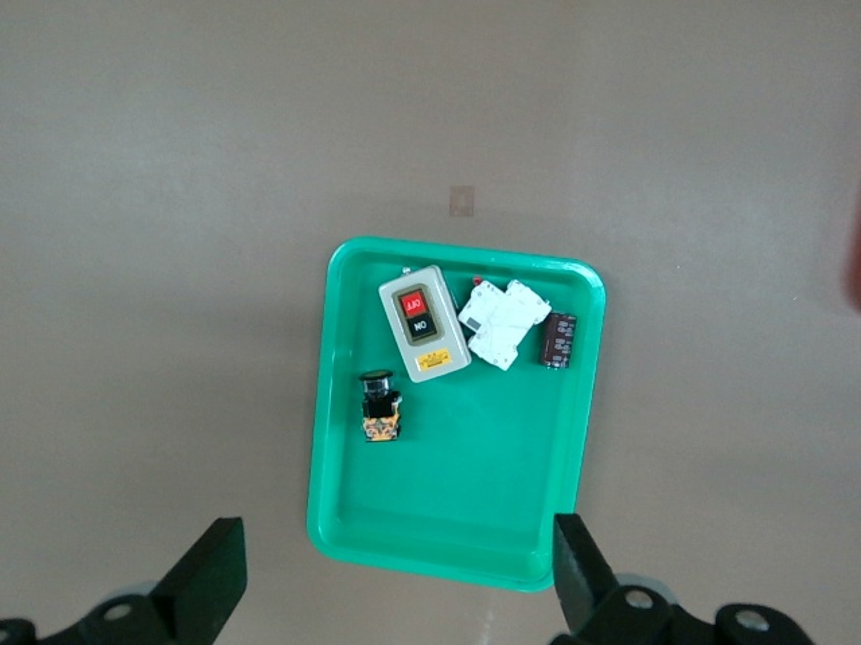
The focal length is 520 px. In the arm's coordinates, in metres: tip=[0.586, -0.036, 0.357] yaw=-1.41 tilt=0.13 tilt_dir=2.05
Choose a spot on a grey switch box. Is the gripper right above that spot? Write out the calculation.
Grey switch box: pixel (424, 324)
Going straight down, the gripper lands at: (466, 351)
Error right in the picture ≈ -0.037 m
Error up in the picture ≈ 0.026 m
Picture right, in the arm's axes = (cos(yaw), sin(yaw)) = (cos(-1.41), sin(-1.41)) = (0.160, -0.987)
Picture up, in the arm's axes = (-sin(yaw), cos(yaw)) = (0.987, 0.160)
Move = error right × picture right + error up × picture up = -0.037 × (0.160, -0.987) + 0.026 × (0.987, 0.160) = (0.020, 0.041) m
Goal = tip + move = (0.586, -0.036) + (0.020, 0.041) = (0.606, 0.005) m
Length of the move = √(0.020² + 0.041²) = 0.046 m
Lined up (within 0.02 m)? 0.046 ≥ 0.02, so no
